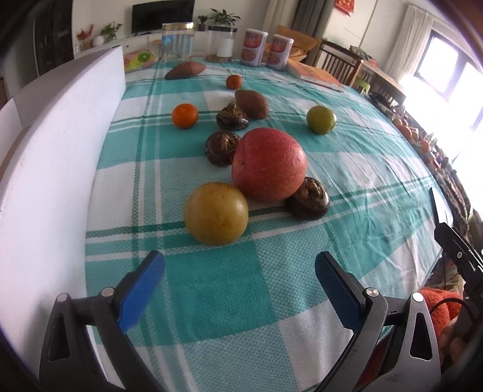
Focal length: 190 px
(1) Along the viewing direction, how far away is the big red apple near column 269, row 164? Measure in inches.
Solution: 5.0 inches
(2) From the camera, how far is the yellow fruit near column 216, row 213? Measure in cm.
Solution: 11.7 centimeters
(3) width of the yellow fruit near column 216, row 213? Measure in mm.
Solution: 45 millimeters
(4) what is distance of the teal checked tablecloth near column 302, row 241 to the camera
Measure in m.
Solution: 0.159 meters
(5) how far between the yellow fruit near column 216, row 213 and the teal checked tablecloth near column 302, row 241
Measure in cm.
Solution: 8.8 centimeters
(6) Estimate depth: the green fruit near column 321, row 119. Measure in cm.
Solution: 24.9 centimeters
